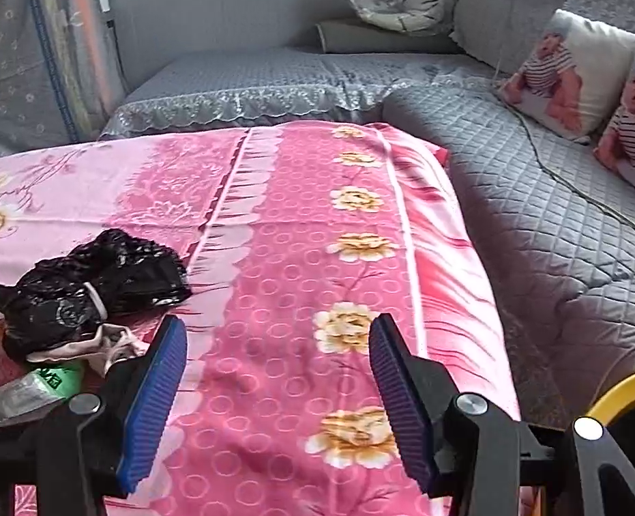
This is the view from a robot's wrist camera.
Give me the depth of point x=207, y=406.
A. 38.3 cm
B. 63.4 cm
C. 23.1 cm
C
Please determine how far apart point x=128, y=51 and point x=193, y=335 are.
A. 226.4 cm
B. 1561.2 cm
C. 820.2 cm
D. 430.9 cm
A
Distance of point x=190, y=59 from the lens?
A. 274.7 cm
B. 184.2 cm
B
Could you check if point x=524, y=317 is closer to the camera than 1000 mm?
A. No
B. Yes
B
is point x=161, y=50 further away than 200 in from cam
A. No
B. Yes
A
